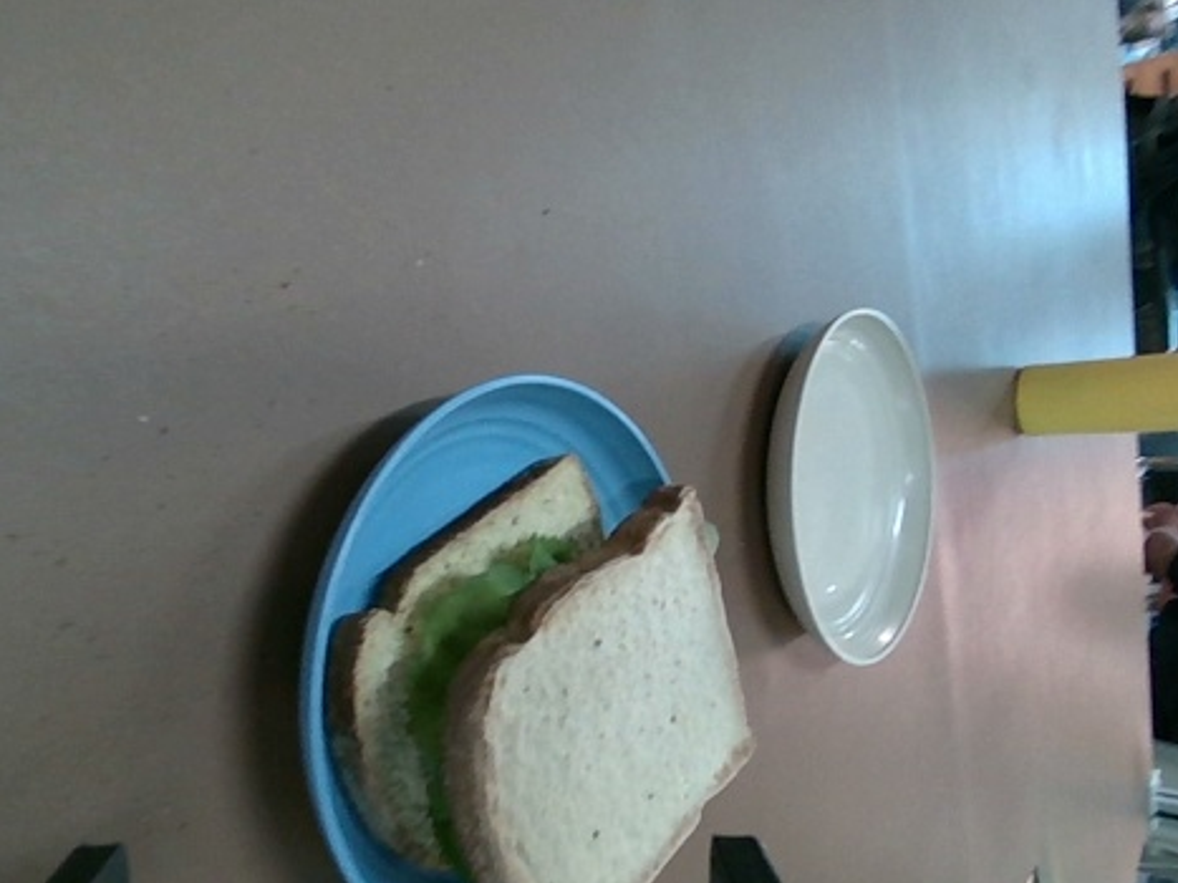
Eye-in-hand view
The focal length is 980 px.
The toasted slice at (599, 722) sits 0.307 m from the camera.
Side to side, the width of the sandwich is about 0.153 m.
The blue plate at (488, 432) and the sandwich at (538, 722) are 0.104 m apart.
